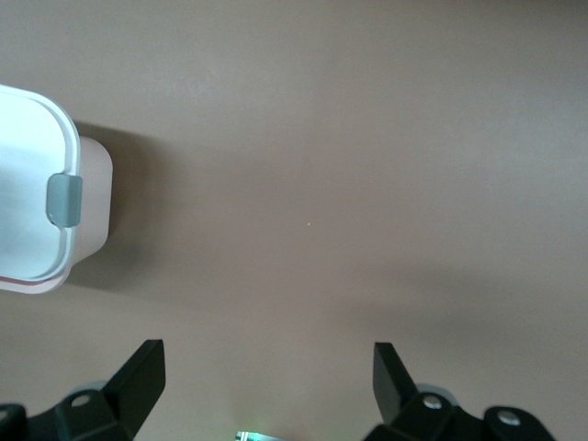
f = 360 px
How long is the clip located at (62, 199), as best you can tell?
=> Roughly 67 mm
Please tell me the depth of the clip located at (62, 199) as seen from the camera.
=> Roughly 428 mm
